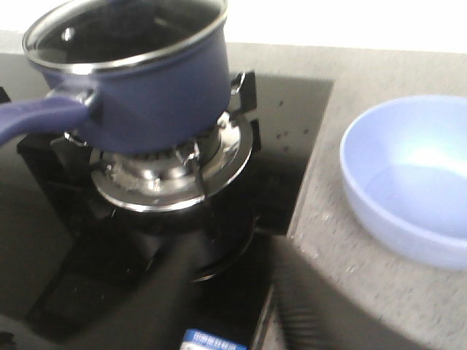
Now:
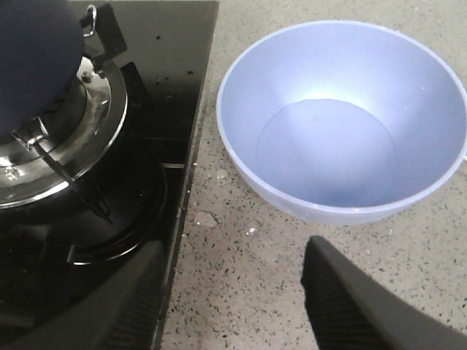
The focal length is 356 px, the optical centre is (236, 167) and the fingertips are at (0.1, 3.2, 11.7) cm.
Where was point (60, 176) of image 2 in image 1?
[200, 190]
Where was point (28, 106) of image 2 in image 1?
[194, 126]
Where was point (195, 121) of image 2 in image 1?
[306, 168]
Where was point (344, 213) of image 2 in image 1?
[455, 245]
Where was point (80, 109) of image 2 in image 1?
[215, 147]
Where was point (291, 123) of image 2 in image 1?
[396, 181]
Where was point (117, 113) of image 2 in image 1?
[243, 154]
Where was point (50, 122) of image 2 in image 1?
[200, 147]
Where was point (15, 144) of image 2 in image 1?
[167, 161]
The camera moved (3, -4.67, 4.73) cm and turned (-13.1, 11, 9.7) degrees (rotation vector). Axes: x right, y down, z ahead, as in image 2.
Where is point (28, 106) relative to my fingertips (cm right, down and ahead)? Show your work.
In image 1: (194, 126)
Lens distortion: small
Corrected for the turn = (194, 126) rotated by (13.1, -11, -9.7) degrees = (103, 51)
Disparity in x = 103 - 28 = 75 px
Pixels from centre = 103 - 236 = -133 px
Depth = (focal length · move right - pixels from centre · move ahead) / disparity = (356 · 3 - (-133) · 4.73) / 75 = (1068 - (-629.09)) / 75 = 1697.09 / 75 = 22.6 cm
Right of the camera ≈ -13.0 cm
Down from the camera ≈ -3.9 cm
Offset = (right, down, depth) - fingertips = (-13.0, -3.9, 22.6) - (0.1, 3.2, 11.7) = (-13.1, -7.1, 10.9) cm
If I closed now, would that point be between the fingertips? no
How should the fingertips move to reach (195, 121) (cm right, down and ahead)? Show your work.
In image 1: (306, 168)
Lens distortion: small
Corrected for the turn = (306, 168) rotated by (13.1, -11, -9.7) degrees = (230, 80)
Disparity in y = 80 - 121 = -41 px
Pixels from centre = 80 - 167 = -87 px
Depth = (focal length · move down - pixels from centre · move ahead) / disparity = (356 · (-4.67) - (-87) · 4.73) / (-41) = (-1662.52 - (-411.51)) / (-41) = -1251.01 / (-41) = 30.5 cm
Right of the camera = (x - centre x) · depth / focal length = (195 - 236) · 30.5 / 356 = -3.5 cm
Down from the camera = (y - centre y) · depth / focal length = (121 - 167) · 30.5 / 356 = -3.9 cm
Offset = (right, down, depth) - fingertips = (-3.5, -3.9, 30.5) - (0.1, 3.2, 11.7) = (-3.6, -7.1, 18.8) cm
If I closed now, would that point be between the fingertips? no
